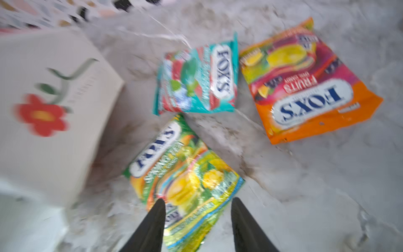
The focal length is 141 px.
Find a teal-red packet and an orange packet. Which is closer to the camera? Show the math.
Teal-red packet: at (196, 80), depth ≈ 23.4 cm
Orange packet: at (305, 87), depth ≈ 19.5 cm
Compare the depths: 19.5 < 23.4
Answer: orange packet
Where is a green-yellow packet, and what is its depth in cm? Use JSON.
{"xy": [185, 178], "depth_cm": 20.2}
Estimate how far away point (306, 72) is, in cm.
19.9
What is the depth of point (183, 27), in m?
0.33
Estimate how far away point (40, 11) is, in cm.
46.2
